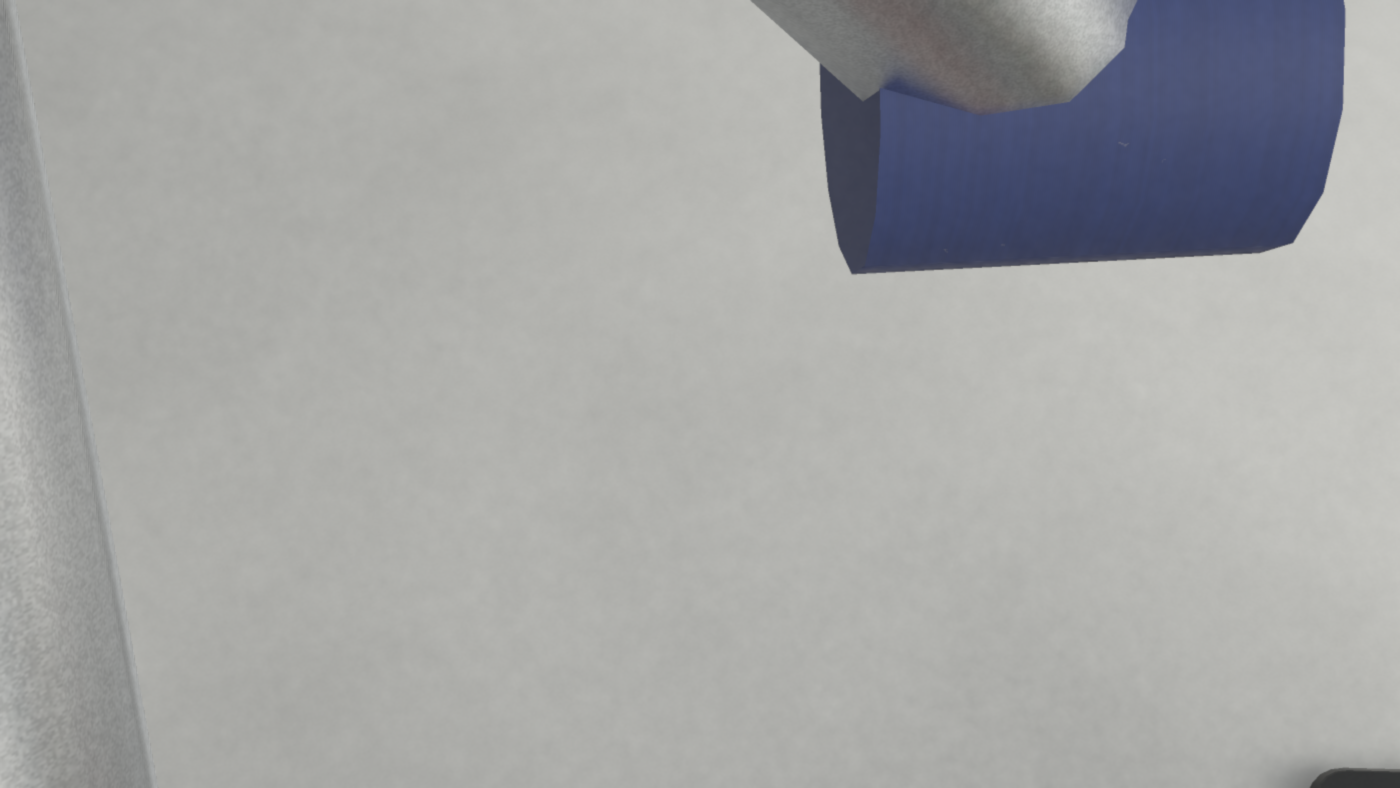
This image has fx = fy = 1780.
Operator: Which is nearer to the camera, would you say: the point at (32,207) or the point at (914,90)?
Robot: the point at (32,207)
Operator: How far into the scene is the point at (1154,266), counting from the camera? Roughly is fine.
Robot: about 55 cm
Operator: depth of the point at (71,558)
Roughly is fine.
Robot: about 16 cm
